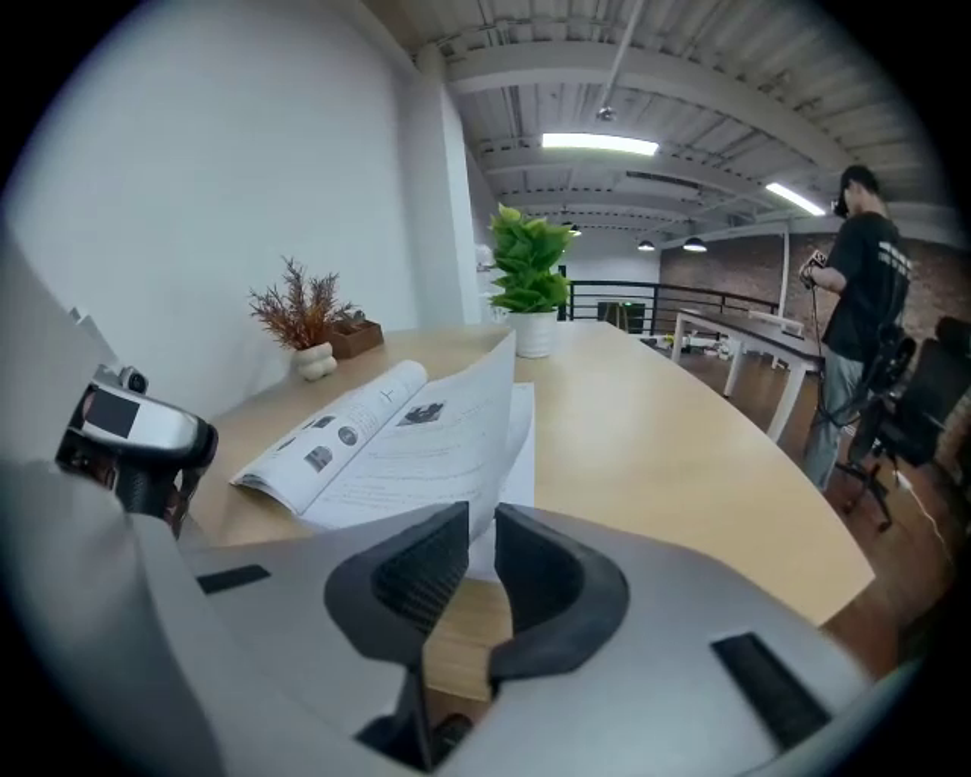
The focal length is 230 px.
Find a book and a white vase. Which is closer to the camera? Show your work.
Book: at (405, 440), depth ≈ 22.7 cm
White vase: at (534, 328), depth ≈ 43.6 cm
Compare the depths: 22.7 < 43.6
Closer: book
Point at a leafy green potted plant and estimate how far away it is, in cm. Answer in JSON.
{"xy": [527, 252], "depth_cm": 36.1}
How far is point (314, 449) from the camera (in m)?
0.168
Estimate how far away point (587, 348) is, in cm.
50.7
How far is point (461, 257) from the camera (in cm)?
139.1
